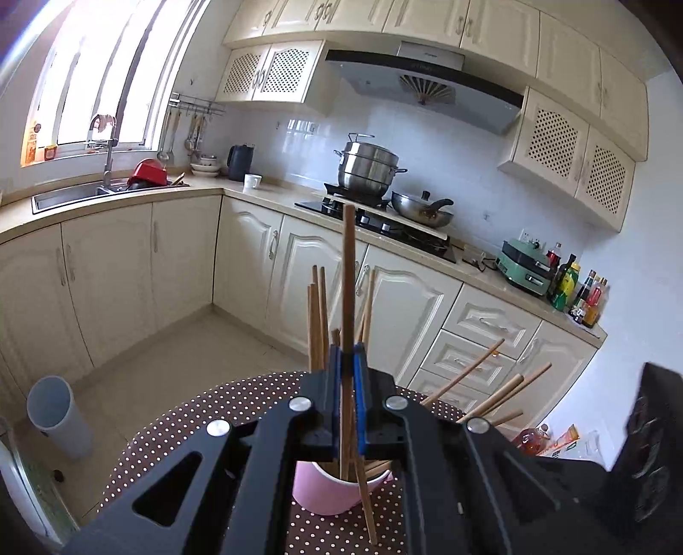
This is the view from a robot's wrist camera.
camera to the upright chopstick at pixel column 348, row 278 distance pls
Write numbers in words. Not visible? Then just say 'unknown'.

one hundred five millimetres

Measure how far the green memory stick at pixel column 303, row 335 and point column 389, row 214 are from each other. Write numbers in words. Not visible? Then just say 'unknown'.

unknown

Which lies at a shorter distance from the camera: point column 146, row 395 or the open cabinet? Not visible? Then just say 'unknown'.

unknown

